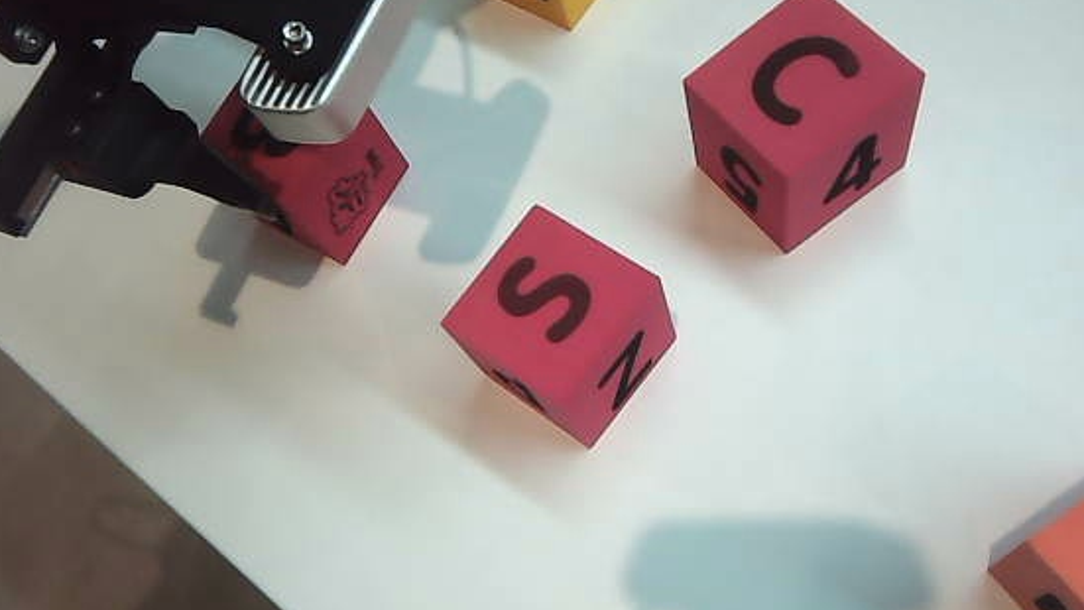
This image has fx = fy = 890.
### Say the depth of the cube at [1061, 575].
217 millimeters

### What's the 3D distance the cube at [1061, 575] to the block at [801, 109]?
149 millimeters

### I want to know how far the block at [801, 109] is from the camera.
272 millimeters

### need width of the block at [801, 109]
68 millimeters

